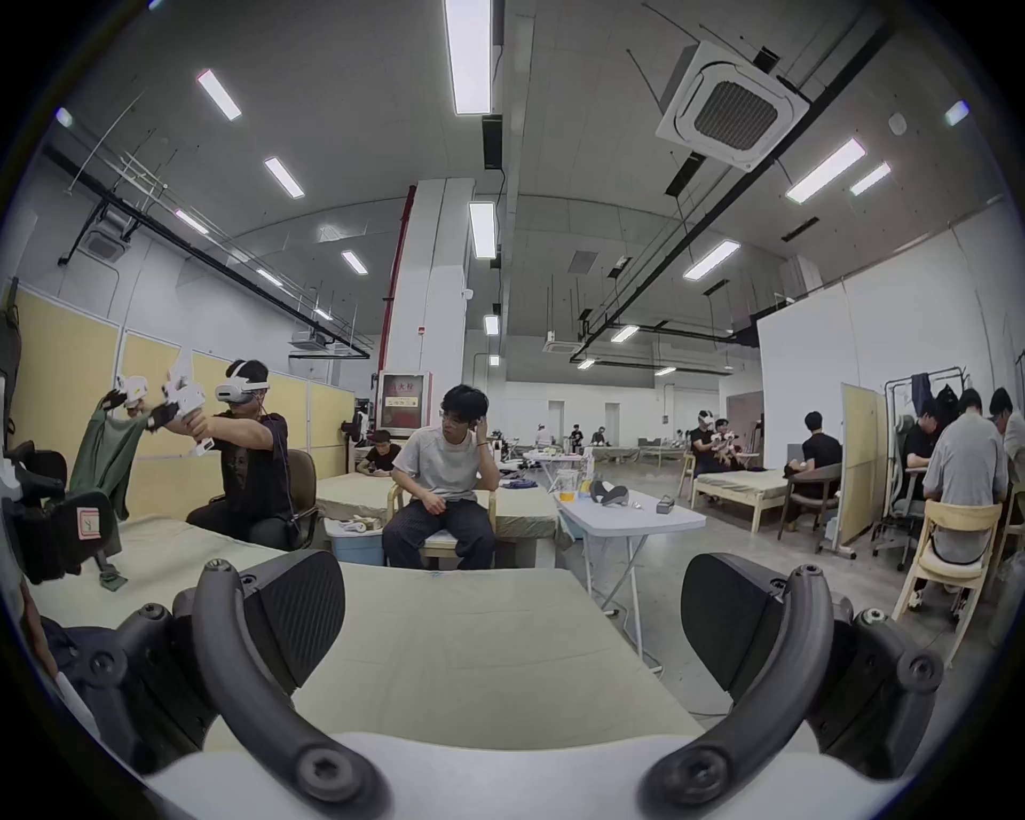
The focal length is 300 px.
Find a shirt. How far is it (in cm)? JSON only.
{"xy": [443, 468], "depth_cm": 155.7}
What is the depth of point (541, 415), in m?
10.006
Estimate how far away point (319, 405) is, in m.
2.772
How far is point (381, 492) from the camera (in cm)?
214.5
